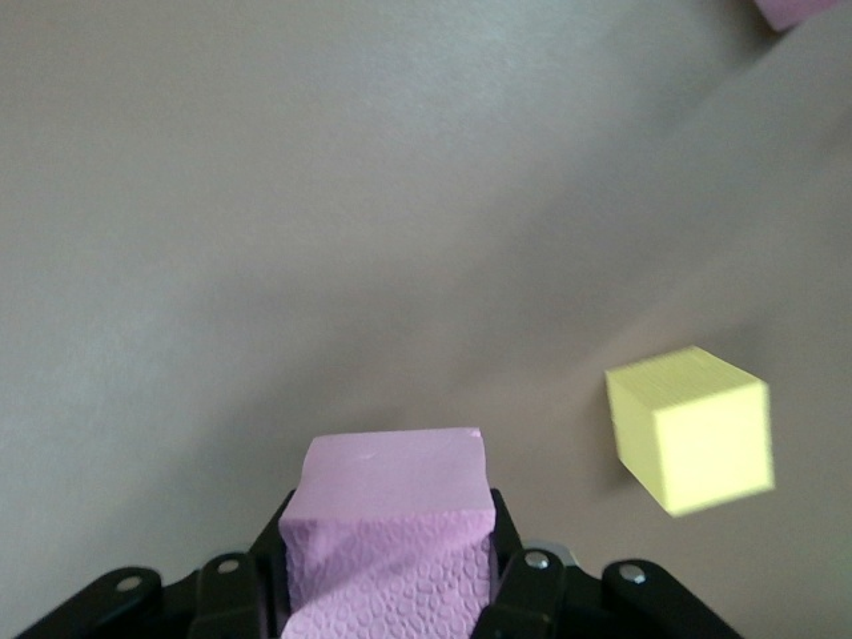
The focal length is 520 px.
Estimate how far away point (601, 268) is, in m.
0.30
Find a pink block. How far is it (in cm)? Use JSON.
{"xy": [386, 525], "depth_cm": 13.5}
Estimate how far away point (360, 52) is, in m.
0.26
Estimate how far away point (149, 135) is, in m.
0.26
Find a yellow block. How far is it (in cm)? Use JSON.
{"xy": [690, 413], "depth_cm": 26.2}
